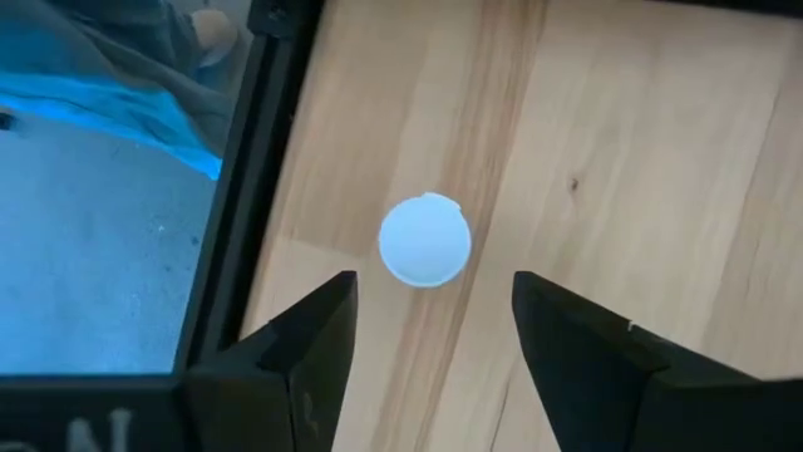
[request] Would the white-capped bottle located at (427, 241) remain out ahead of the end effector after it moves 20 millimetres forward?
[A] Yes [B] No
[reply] B
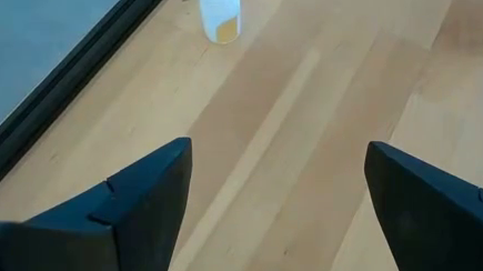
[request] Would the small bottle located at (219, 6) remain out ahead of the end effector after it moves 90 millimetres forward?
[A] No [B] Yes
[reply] B
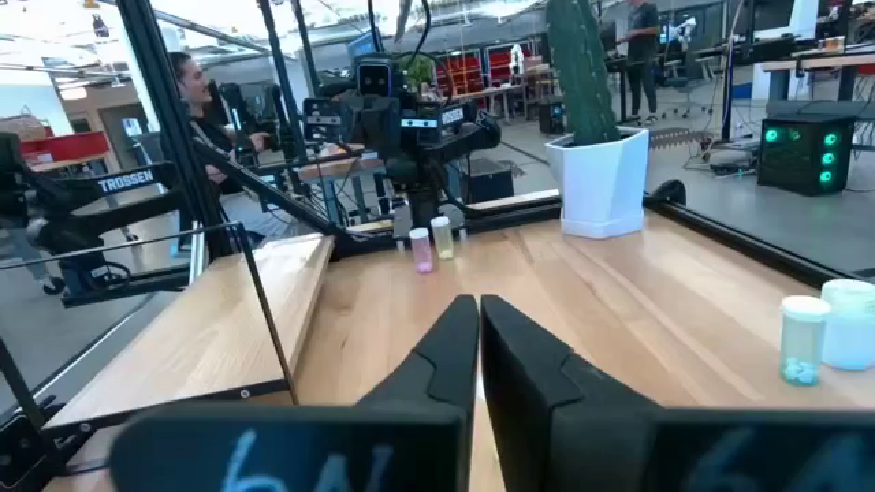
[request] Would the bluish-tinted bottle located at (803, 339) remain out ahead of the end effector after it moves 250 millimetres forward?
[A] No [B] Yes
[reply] A
